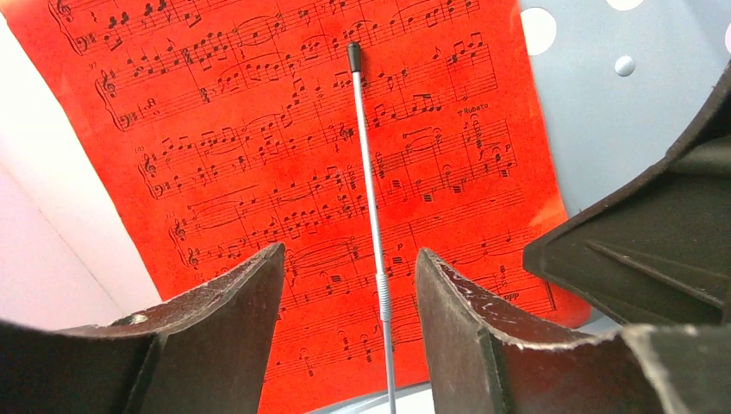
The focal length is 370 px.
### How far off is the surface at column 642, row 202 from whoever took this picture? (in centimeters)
12.7 centimeters

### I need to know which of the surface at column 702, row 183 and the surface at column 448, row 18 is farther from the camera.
the surface at column 448, row 18

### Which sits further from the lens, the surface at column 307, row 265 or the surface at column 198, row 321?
the surface at column 307, row 265

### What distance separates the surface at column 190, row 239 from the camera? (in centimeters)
18.9 centimeters

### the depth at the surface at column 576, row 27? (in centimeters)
16.6 centimeters

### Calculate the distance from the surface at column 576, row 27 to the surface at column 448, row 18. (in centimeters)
5.8 centimeters

